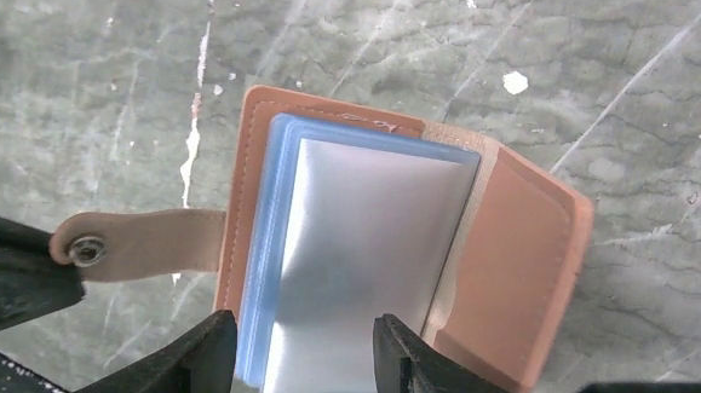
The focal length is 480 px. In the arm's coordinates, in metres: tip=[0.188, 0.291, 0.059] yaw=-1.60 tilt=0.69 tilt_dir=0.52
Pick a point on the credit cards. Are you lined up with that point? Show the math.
Credit cards: at (362, 255)
Where the gripper would land if lowered vertically: (323, 307)
Gap right in the picture ≈ 0.011 m
Gap up in the picture ≈ 0.017 m
Picture right, in the arm's axes = (cos(yaw), sin(yaw)) = (cos(-1.60), sin(-1.60)) = (-0.029, -1.000)
Picture up, in the arm's axes = (-sin(yaw), cos(yaw)) = (1.000, -0.029)
Move = gap right * picture right + gap up * picture up = 0.011 * (-0.029, -1.000) + 0.017 * (1.000, -0.029) = (0.017, -0.011) m
New position = tip + move = (0.188, 0.291) + (0.017, -0.011) = (0.205, 0.280) m
Length of the move = sqrt(0.017^2 + (-0.011)^2) = 0.02025 m
Lined up (within 0.02 m)? 0.02025 >= 0.02, so no
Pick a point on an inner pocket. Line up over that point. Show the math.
Inner pocket: at (519, 285)
Where the gripper would land if lowered vertically: (323, 307)
Gap right in the picture ≈ 0.059 m
Gap up in the picture ≈ 0.018 m
Picture right, in the arm's axes = (cos(yaw), sin(yaw)) = (cos(-1.60), sin(-1.60)) = (-0.029, -1.000)
Picture up, in the arm's axes = (-sin(yaw), cos(yaw)) = (1.000, -0.029)
Move = gap right * picture right + gap up * picture up = 0.059 * (-0.029, -1.000) + 0.018 * (1.000, -0.029) = (0.016, -0.060) m
New position = tip + move = (0.188, 0.291) + (0.016, -0.060) = (0.204, 0.231) m
Length of the move = sqrt(0.016^2 + (-0.060)^2) = 0.062 m
Already lined up (within 0.02 m)? 0.062 >= 0.02, so no
